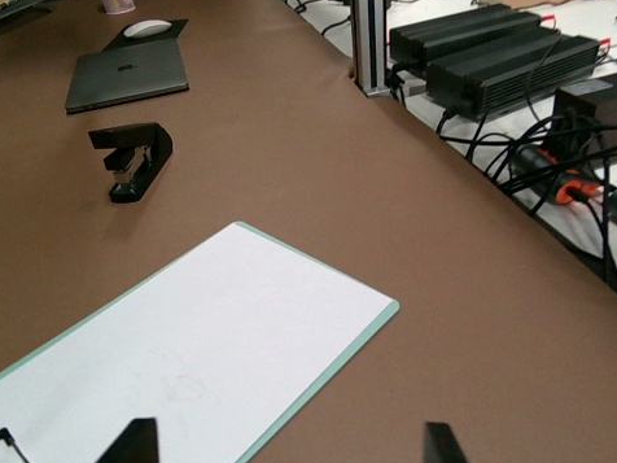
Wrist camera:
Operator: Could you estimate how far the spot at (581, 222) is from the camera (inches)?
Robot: roughly 19.9 in
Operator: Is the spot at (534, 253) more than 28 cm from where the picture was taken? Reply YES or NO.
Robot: YES
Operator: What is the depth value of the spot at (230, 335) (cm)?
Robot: roughly 42.5 cm
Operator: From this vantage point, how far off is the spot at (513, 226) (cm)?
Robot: roughly 50.2 cm
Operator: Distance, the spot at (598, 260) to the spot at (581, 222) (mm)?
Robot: roughly 62 mm
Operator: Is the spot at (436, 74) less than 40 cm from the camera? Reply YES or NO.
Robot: NO
